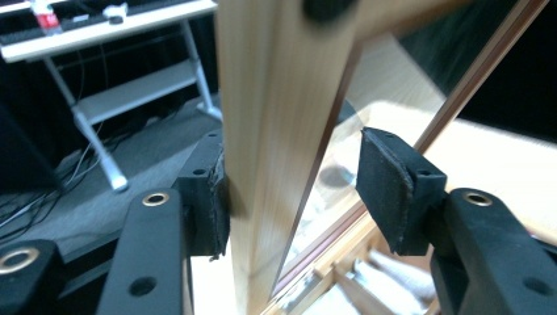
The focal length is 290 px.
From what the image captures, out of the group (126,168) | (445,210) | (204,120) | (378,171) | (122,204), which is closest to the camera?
(445,210)

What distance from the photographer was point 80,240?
4.109ft

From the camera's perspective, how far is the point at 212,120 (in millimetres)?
2015

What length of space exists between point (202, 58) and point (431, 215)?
2.273 meters

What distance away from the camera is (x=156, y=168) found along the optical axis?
64.04 inches

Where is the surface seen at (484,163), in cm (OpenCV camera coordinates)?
(29.7, 0.8, 40.8)

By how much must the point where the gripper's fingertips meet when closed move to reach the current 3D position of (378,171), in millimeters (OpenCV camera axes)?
(23, 2, -19)

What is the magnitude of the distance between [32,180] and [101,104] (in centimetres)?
52.2

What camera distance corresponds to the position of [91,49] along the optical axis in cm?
162.0

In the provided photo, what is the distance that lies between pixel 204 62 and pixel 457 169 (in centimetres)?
206.3

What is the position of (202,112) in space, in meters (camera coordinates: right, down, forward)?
(-0.563, -0.341, 2.127)

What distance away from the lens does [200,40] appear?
81.04 inches

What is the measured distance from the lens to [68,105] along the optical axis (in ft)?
4.887

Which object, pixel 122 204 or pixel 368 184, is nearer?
pixel 368 184

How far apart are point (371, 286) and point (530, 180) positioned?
0.992 ft

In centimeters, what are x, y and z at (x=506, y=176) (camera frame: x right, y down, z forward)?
(31.0, 2.5, 38.4)

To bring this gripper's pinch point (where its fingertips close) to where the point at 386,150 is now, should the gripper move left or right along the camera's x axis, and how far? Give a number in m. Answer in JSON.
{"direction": "right", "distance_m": 0.024}

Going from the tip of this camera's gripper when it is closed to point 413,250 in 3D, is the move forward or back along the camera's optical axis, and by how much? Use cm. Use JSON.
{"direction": "back", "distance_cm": 3.0}

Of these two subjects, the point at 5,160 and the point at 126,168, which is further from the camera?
the point at 126,168

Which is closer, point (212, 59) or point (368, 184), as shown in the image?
point (368, 184)

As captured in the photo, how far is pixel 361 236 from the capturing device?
0.247m

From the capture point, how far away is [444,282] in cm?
6.7

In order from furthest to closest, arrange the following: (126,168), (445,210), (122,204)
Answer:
(126,168), (122,204), (445,210)

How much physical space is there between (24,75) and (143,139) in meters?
0.676

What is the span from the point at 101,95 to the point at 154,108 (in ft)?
1.616

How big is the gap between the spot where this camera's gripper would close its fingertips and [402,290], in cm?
19.2

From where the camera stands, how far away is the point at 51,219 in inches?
54.13
